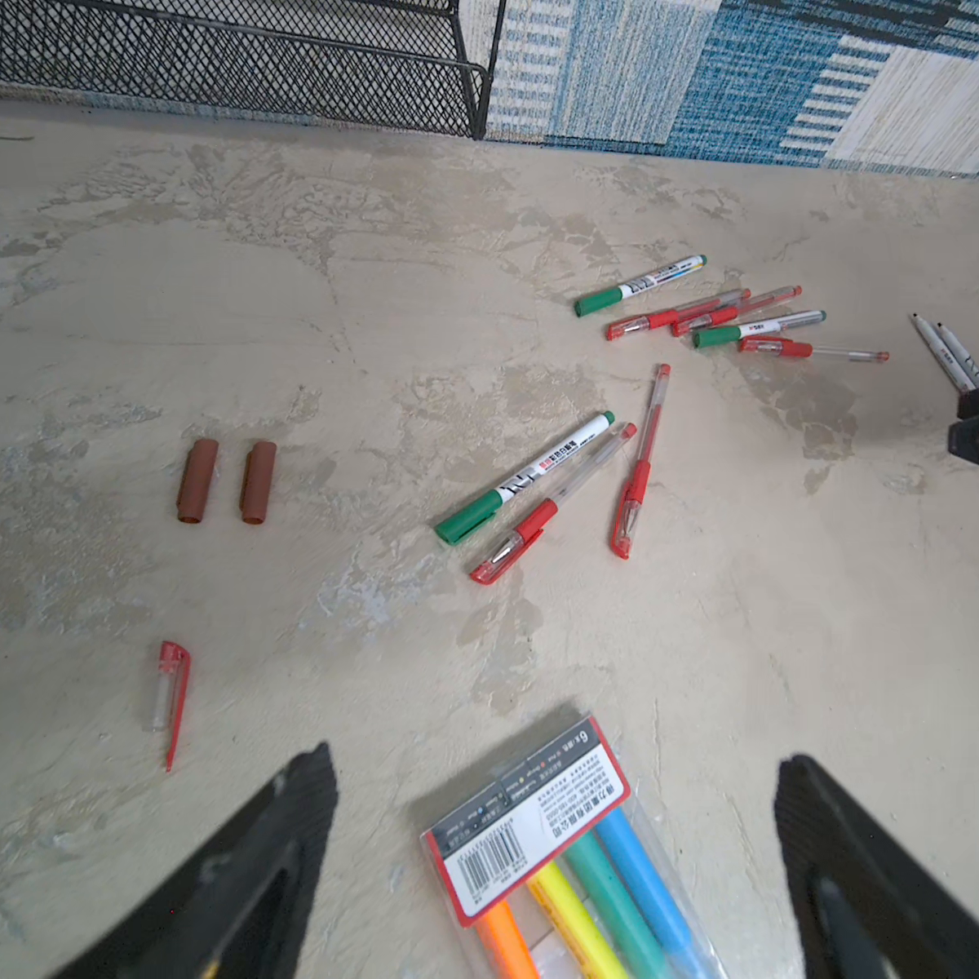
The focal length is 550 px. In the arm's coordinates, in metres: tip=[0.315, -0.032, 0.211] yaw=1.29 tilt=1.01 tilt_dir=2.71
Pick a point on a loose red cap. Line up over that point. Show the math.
Loose red cap: pixel (171, 686)
Spot straight below the gripper: (456, 804)
Error right in the image ≈ -0.131 m
Error up in the image ≈ 0.046 m
Image right, in the arm's axes = (cos(yaw), sin(yaw)) = (cos(1.29), sin(1.29)) = (0.277, 0.961)
Image up, in the arm's axes = (-sin(yaw), cos(yaw)) = (-0.961, 0.277)
Move = error right × image right + error up × image up = -0.131 × (0.277, 0.961) + 0.046 × (-0.961, 0.277) = (-0.080, -0.113) m
New position = tip + move = (0.315, -0.032) + (-0.080, -0.113) = (0.235, -0.145) m
Length of the move = √((-0.080)² + (-0.113)²) = 0.138 m
Lined up to begin with (within 0.02 m)? 0.138 ≥ 0.02, so no
